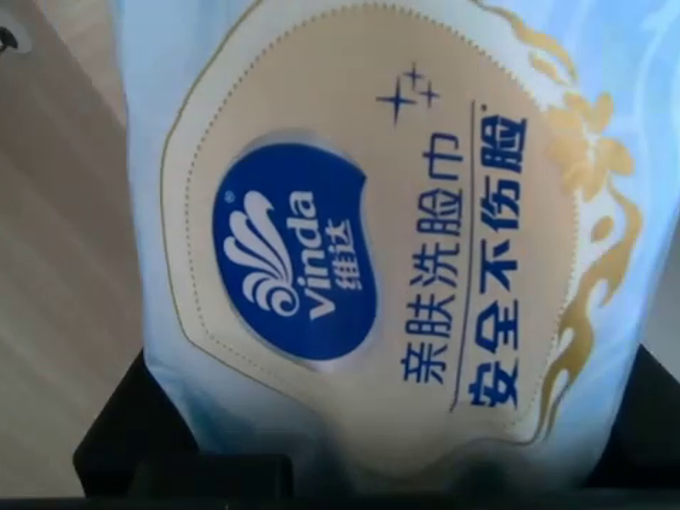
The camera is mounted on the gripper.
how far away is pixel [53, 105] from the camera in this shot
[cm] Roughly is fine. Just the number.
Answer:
55
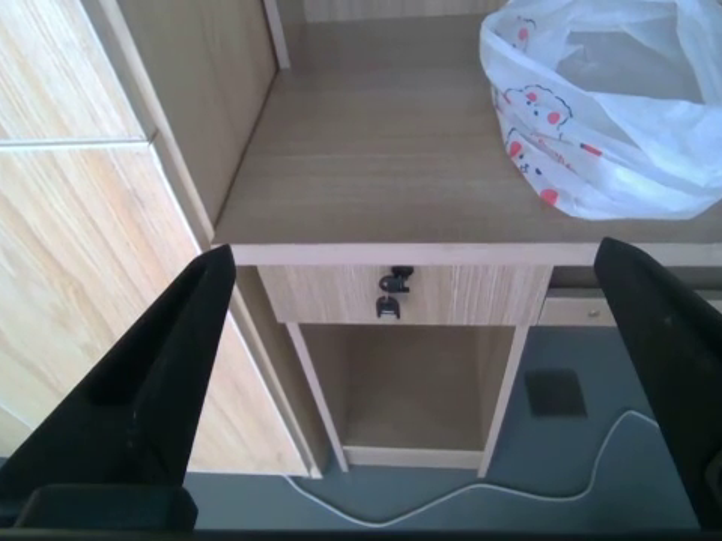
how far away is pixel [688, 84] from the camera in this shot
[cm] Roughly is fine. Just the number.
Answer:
49
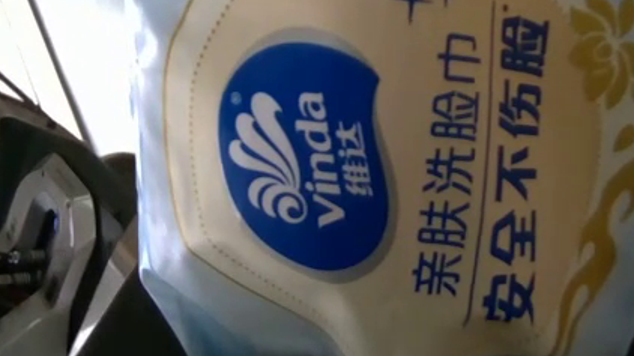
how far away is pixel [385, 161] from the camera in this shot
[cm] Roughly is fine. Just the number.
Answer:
6
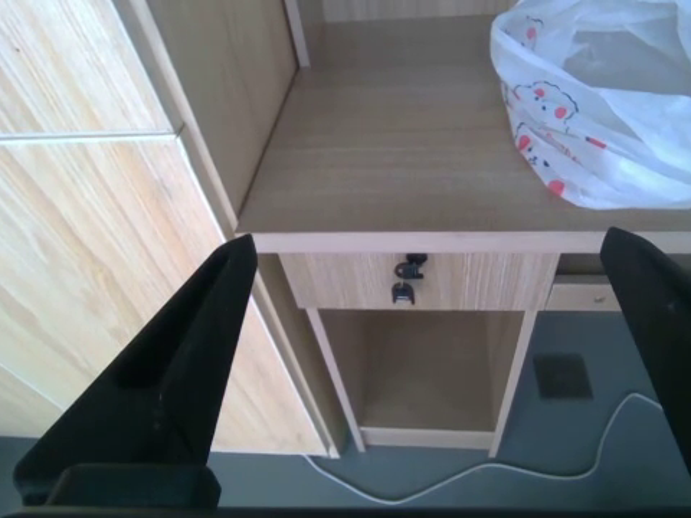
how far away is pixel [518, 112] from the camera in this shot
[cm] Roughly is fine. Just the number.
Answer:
47
